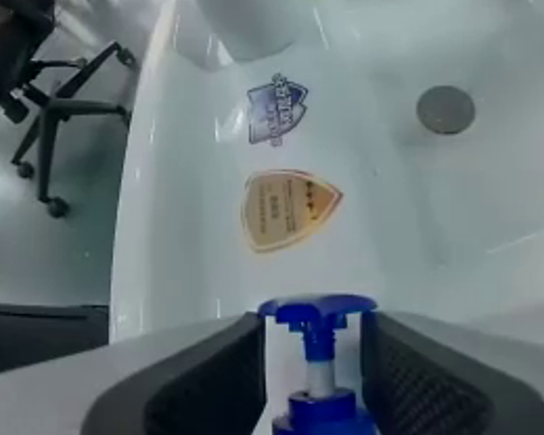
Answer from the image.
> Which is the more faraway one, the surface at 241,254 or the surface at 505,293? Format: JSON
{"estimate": "surface at 505,293"}
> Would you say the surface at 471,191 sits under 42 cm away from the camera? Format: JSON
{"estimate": true}
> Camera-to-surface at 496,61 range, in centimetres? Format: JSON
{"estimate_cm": 26.4}
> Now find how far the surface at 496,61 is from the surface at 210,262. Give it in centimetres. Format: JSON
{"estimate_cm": 35.1}
